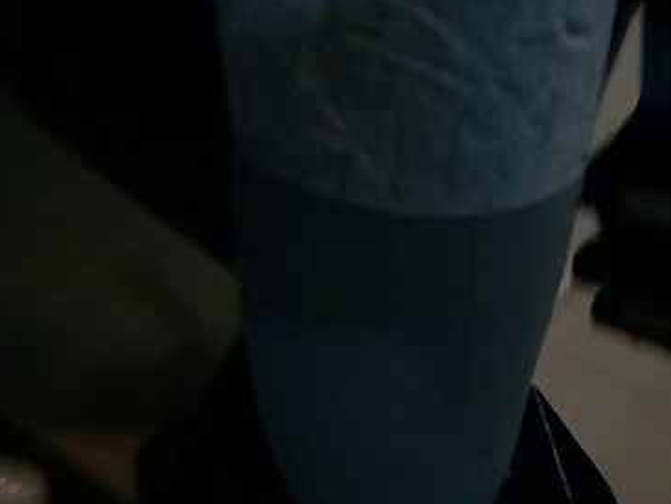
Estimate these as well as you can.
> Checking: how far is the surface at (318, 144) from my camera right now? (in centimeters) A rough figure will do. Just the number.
5
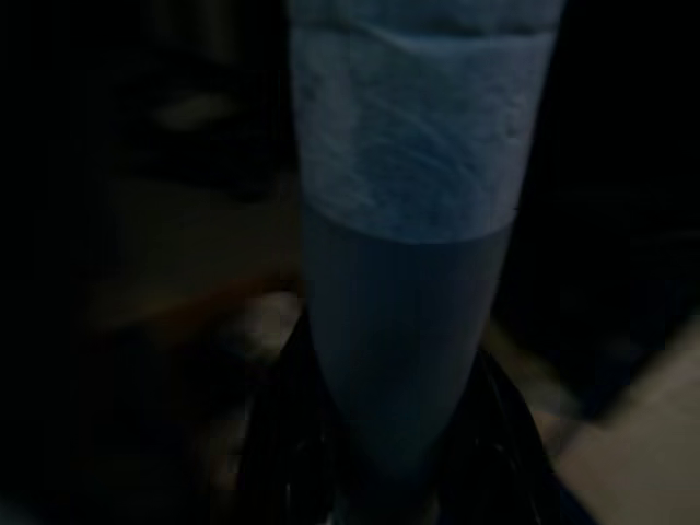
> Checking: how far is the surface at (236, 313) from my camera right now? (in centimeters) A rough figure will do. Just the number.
92
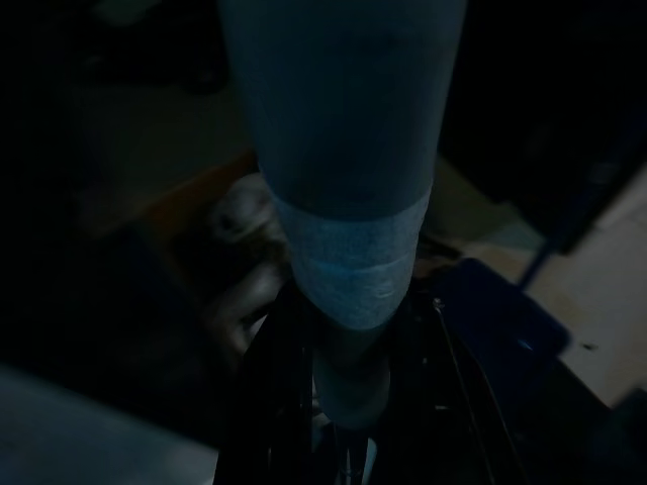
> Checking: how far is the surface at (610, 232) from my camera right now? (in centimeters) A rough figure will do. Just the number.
91
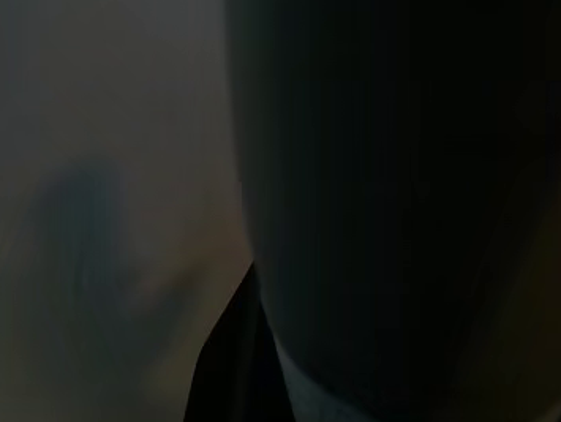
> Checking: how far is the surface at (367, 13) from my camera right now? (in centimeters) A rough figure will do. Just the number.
6
